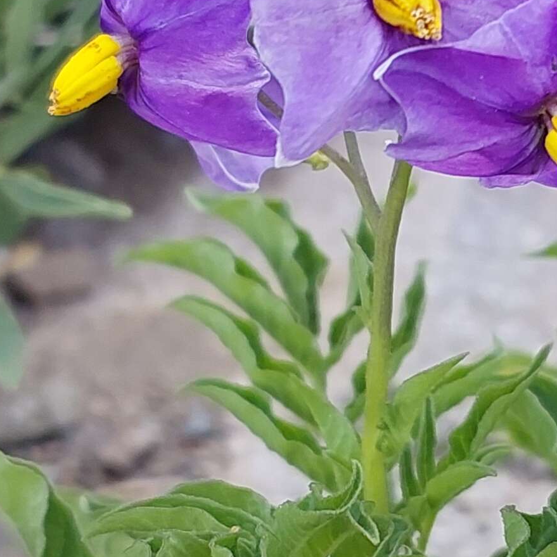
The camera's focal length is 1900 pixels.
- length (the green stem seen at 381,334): 1.1 inches
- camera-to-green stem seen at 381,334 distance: 6.2 inches
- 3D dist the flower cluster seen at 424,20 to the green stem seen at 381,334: 1.1 inches
